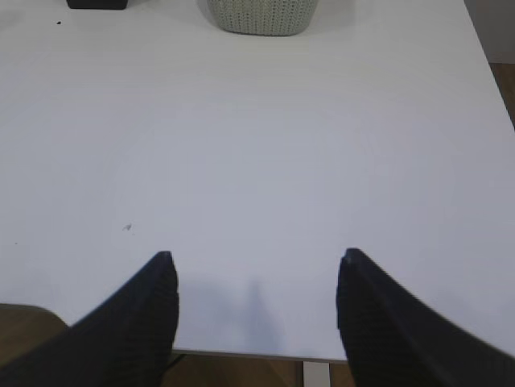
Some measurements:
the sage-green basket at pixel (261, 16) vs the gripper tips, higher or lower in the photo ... higher
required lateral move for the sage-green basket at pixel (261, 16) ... right
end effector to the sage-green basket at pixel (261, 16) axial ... 41 cm
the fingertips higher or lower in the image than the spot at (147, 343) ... higher
